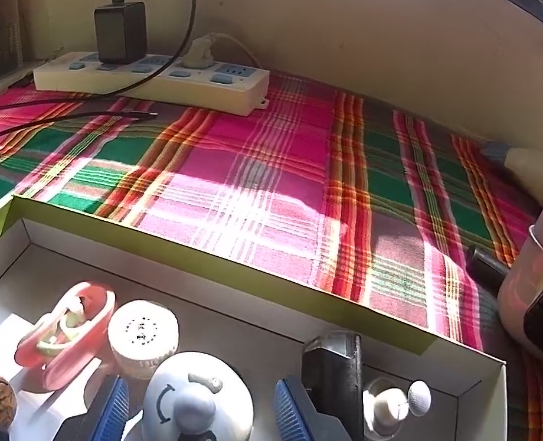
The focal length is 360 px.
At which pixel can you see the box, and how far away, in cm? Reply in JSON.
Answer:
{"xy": [199, 268], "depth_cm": 14.2}

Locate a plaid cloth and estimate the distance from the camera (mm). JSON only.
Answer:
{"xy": [290, 180], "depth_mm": 247}

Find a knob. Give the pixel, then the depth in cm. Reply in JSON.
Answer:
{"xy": [198, 422], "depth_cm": 9.9}

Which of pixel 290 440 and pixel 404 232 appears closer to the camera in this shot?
pixel 290 440

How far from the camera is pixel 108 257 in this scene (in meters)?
0.155

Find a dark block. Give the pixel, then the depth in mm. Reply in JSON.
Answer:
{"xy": [334, 366], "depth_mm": 117}

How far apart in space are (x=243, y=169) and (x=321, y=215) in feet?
0.204

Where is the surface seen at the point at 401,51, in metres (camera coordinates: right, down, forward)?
(0.158, -0.201, 0.375)

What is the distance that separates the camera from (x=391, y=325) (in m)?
0.130

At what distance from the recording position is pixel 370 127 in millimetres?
352

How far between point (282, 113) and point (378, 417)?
0.279m

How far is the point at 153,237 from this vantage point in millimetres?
139

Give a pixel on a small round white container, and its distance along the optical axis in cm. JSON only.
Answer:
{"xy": [142, 337], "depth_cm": 12.1}

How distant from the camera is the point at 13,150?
23.9 cm

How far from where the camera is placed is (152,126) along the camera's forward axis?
27.9cm

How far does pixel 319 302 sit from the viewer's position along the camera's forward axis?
134mm

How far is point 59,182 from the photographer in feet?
0.697

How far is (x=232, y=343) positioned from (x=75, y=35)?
0.495m

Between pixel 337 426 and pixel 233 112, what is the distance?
10.96 inches

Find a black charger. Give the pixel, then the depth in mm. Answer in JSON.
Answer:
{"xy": [121, 33], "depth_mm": 309}

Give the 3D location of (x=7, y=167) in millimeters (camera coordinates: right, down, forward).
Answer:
(-194, -51, 221)

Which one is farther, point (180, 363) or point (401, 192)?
point (401, 192)

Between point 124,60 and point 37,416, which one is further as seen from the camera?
point 124,60
